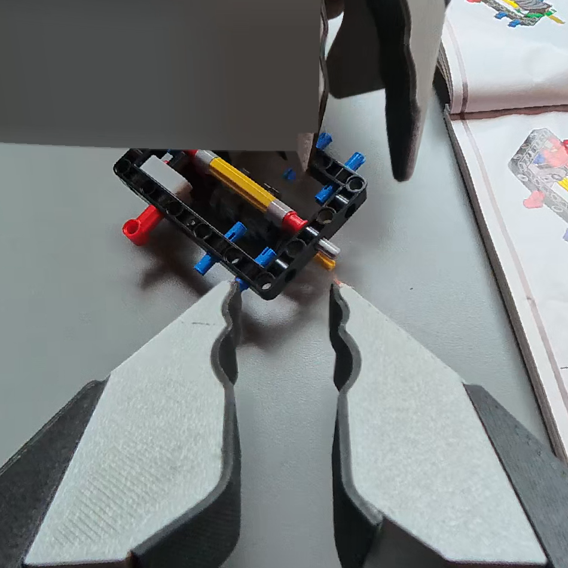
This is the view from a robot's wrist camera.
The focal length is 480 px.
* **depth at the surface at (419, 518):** 7 cm
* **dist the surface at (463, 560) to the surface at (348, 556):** 8 cm
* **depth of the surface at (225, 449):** 8 cm
